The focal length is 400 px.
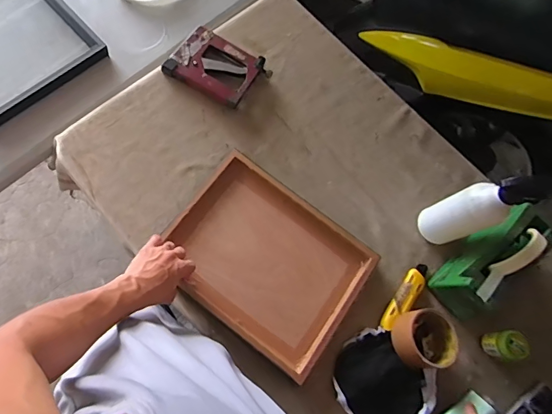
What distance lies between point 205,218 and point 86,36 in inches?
17.91

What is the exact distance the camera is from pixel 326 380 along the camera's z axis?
0.68 meters

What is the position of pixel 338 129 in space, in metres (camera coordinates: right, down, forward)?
(0.118, -0.156, 0.833)

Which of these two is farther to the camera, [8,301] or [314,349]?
[8,301]

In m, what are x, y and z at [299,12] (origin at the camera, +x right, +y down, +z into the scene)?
(0.048, -0.434, 0.910)

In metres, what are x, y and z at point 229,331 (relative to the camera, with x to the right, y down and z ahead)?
(-0.078, 0.202, 0.657)

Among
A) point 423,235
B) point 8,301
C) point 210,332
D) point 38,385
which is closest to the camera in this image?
point 38,385

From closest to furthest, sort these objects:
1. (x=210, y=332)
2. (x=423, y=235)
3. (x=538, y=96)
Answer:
1. (x=210, y=332)
2. (x=423, y=235)
3. (x=538, y=96)

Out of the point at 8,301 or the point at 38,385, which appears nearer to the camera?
the point at 38,385

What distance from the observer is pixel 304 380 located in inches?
25.35

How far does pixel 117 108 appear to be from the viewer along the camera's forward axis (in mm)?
727

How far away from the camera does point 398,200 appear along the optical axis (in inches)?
31.75

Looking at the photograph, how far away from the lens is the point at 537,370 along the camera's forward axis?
31.21 inches

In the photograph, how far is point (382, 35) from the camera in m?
1.36

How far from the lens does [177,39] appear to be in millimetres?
797

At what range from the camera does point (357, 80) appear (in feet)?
2.89

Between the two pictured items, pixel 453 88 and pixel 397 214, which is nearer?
pixel 397 214

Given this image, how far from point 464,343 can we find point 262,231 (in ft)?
1.27

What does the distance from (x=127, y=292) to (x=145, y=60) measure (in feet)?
1.63

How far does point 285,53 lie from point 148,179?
395 mm

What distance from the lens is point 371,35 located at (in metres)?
1.38

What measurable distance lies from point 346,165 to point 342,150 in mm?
30

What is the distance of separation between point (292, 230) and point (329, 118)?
0.834ft
